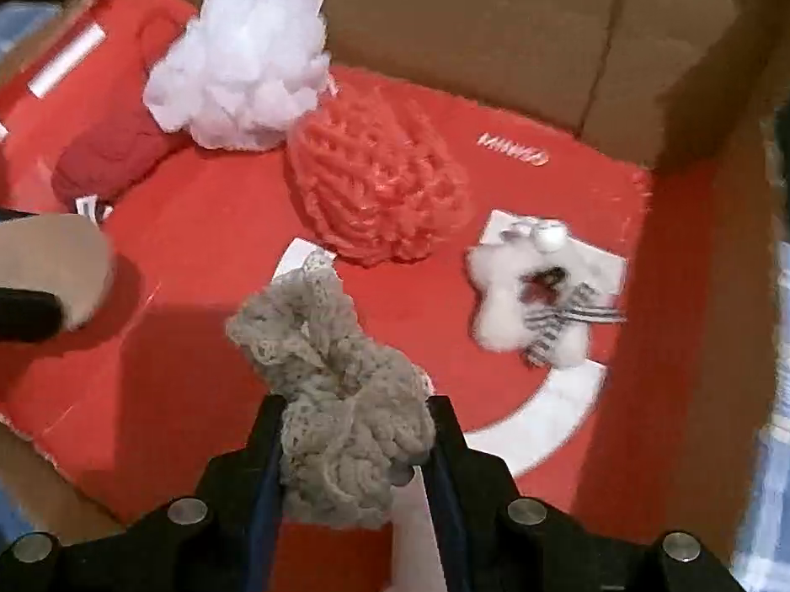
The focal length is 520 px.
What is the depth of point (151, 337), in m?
0.20
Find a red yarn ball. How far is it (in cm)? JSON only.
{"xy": [381, 189], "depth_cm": 17.5}
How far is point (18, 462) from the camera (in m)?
0.15
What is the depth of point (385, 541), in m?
0.16
